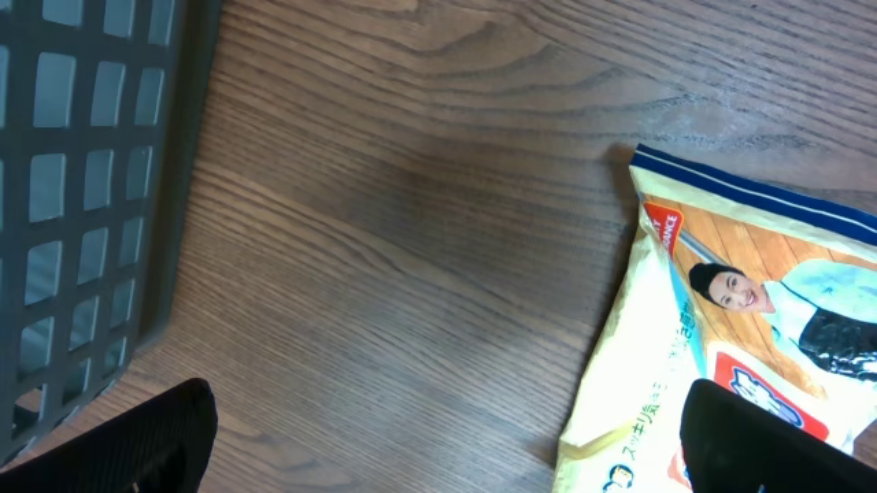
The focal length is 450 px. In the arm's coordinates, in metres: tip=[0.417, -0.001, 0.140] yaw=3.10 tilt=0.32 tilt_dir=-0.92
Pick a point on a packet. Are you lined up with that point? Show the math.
Packet: pixel (744, 308)
Going straight down, the gripper lands at: (496, 254)
Error right in the image ~ 0.120 m
Error up in the image ~ -0.019 m
Image right, in the arm's axes = (cos(yaw), sin(yaw)) = (cos(3.10), sin(3.10)) = (-0.999, 0.042)
Image up, in the arm's axes = (-sin(yaw), cos(yaw)) = (-0.042, -0.999)
Move = error right * image right + error up * image up = 0.120 * (-0.999, 0.042) + (-0.019) * (-0.042, -0.999) = (-0.119, 0.024) m
New position = tip + move = (0.417, -0.001) + (-0.119, 0.024) = (0.298, 0.023) m
Length of the move = sqrt((-0.119)**2 + 0.024**2) = 0.121 m
Lined up (within 0.02 m)? 0.121 >= 0.02, so no
